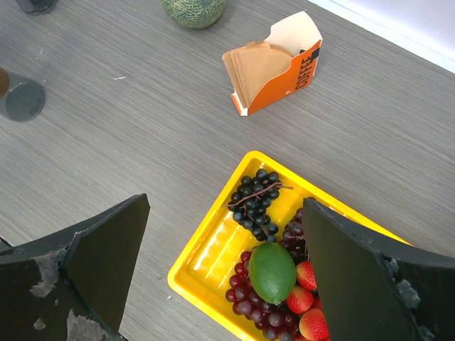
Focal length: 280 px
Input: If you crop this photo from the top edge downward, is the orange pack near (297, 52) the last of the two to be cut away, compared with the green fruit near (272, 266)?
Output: no
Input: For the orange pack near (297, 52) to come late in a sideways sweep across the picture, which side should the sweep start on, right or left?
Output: left
